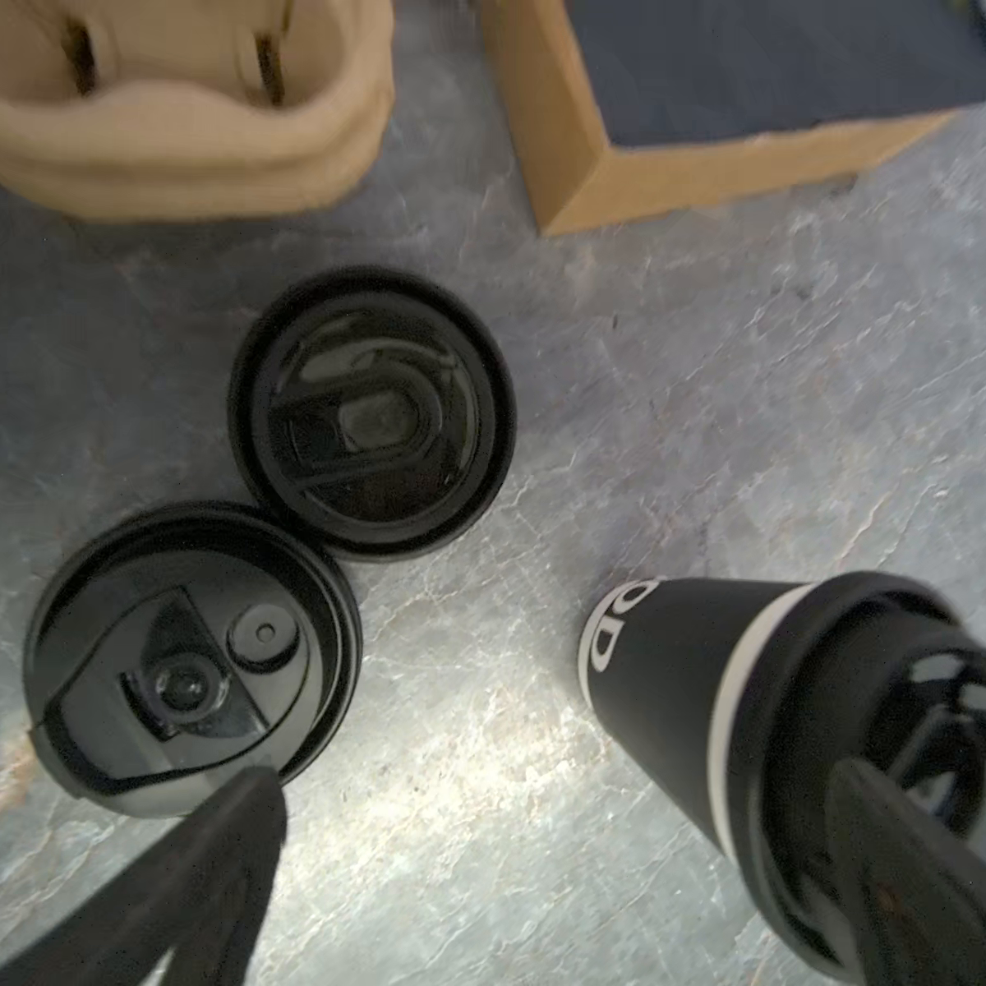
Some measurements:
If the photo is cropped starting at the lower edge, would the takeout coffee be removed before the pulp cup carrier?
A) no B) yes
B) yes
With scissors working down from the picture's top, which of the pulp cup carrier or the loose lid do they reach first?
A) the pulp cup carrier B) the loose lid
A) the pulp cup carrier
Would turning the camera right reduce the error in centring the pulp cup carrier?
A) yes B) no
B) no
